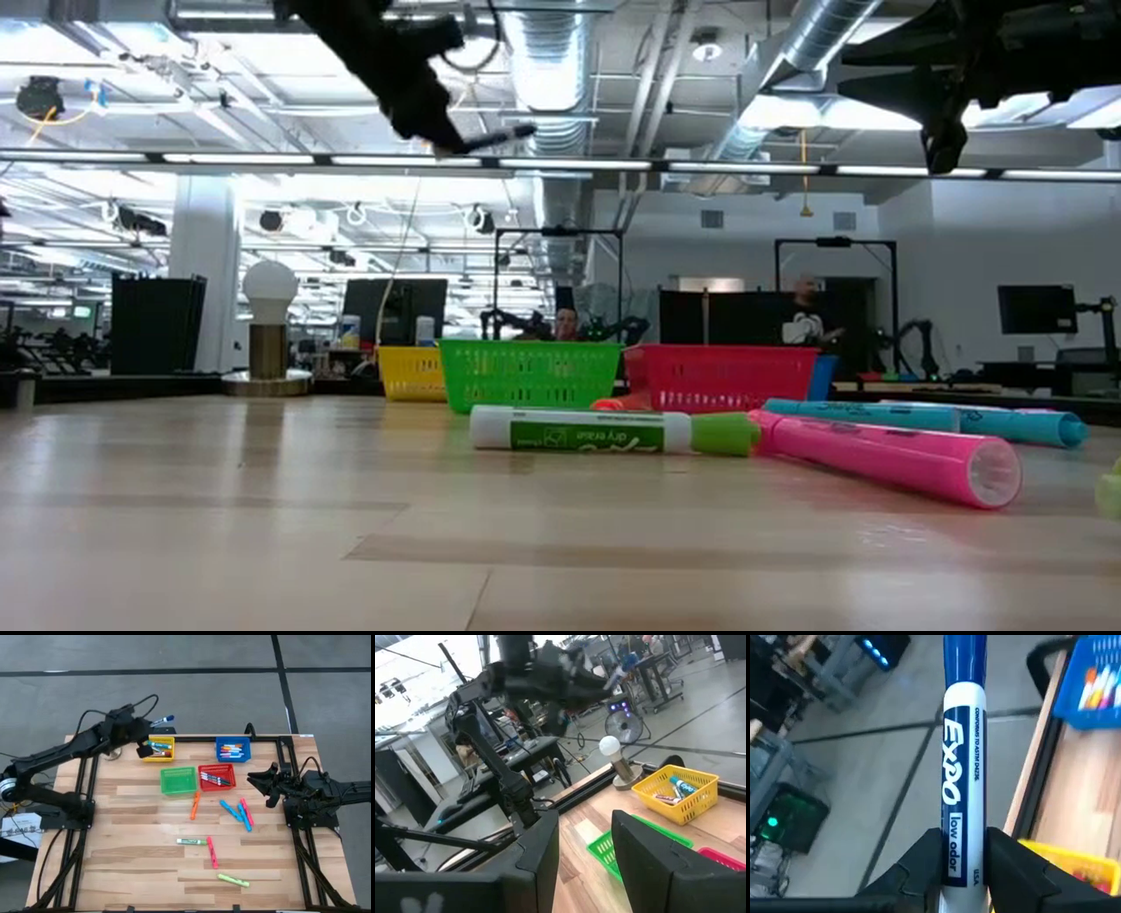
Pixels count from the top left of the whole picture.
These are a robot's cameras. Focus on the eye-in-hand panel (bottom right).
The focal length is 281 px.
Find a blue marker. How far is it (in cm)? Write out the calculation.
Pixel: (962, 765)
Edges: (941, 790), (985, 791)
Span in the image = √((985 − 941)² + (791 − 790)²) = 44 px
Actual span ≈ 1.5 cm
Depth = focal length × actual span ÷ span in the image = 281 × 1.5 ÷ 44 = 9.6 cm
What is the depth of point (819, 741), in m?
3.68
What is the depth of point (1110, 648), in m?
0.43
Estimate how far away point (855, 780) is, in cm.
261.4
